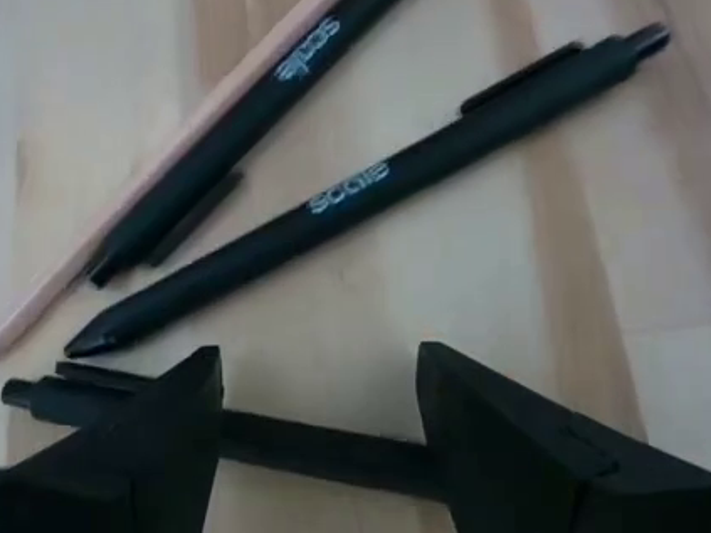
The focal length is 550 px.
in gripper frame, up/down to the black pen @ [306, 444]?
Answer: down: 1.2 cm
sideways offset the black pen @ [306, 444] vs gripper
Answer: left: 0.4 cm
